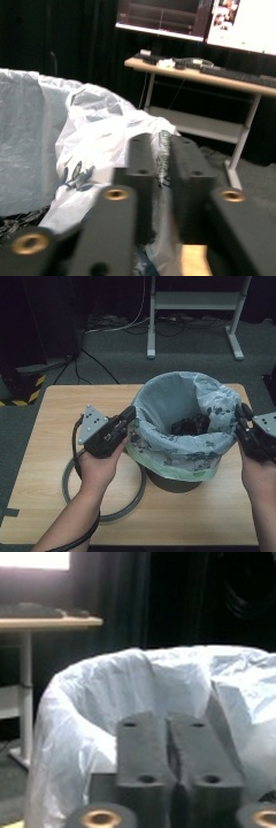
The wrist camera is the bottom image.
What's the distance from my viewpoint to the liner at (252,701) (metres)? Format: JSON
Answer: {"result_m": 0.27}
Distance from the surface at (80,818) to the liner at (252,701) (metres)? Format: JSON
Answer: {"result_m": 0.22}
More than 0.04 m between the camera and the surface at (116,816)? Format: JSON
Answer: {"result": true}
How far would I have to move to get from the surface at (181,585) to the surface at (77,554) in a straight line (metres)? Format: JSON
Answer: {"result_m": 0.52}
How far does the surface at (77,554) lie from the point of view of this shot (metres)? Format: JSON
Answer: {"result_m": 1.82}
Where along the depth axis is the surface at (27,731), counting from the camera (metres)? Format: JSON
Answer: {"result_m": 2.00}
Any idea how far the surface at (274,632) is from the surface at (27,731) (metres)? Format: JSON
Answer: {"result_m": 1.16}
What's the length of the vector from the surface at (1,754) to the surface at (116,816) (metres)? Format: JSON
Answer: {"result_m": 2.19}
